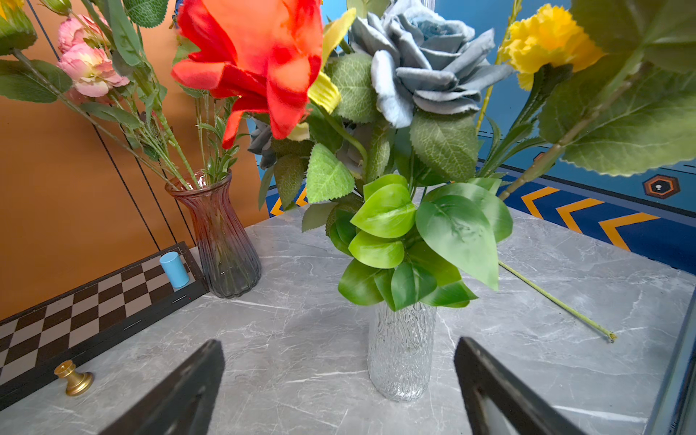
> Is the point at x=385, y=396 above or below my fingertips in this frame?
The point at x=385, y=396 appears below the fingertips in the frame.
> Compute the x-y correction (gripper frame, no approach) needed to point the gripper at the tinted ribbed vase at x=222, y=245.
To center the tinted ribbed vase at x=222, y=245 on the tool axis, the gripper moves 0.207 metres to the left and 0.152 metres down.
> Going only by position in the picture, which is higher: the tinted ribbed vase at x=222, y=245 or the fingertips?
In the picture, the tinted ribbed vase at x=222, y=245 appears higher than the fingertips.
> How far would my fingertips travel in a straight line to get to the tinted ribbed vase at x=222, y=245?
The gap between the jaw tips and the tinted ribbed vase at x=222, y=245 is about 0.391 metres.
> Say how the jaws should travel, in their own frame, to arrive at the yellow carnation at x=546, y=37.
In the end effector's own frame, reaching the yellow carnation at x=546, y=37 takes a move of 0.111 metres to the right, 0.108 metres up and 0.095 metres forward.
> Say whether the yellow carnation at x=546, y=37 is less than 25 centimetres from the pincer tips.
Yes.
